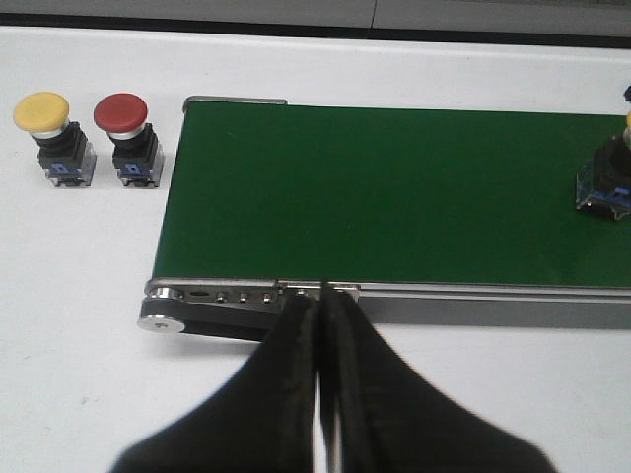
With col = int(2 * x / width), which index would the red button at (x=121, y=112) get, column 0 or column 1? column 0
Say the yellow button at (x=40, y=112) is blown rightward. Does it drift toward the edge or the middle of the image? the middle
